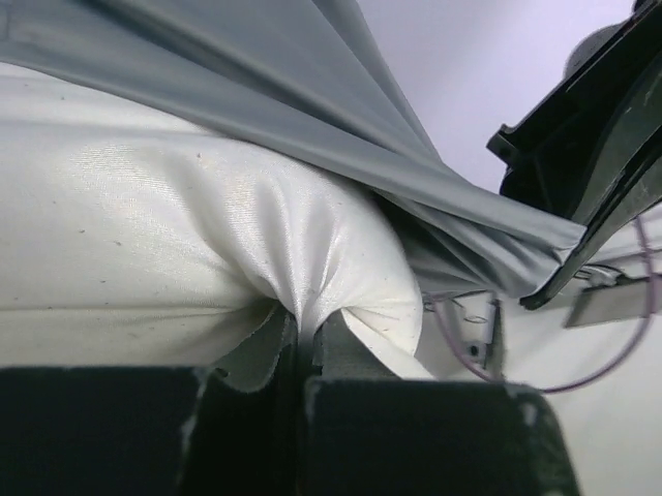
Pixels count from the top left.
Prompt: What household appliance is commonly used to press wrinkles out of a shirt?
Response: A clothes iron

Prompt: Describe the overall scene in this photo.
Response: A close-up shows a puffy white fabric item pinched between dark gripper jaws at the bottom of the view. Smooth grey fabric drapes above it, with a black gripper-like part at its end on the right. The background is pale and blurry, with a thin purplish curve and some metallic-looking parts.

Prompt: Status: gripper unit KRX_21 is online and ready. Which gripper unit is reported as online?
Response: KRX_21

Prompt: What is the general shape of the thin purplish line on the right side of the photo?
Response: A curved arc

Prompt: I'm checking: the spot at (x=311, y=93) further than 300 millimetres from the camera? Yes or no?
Response: no

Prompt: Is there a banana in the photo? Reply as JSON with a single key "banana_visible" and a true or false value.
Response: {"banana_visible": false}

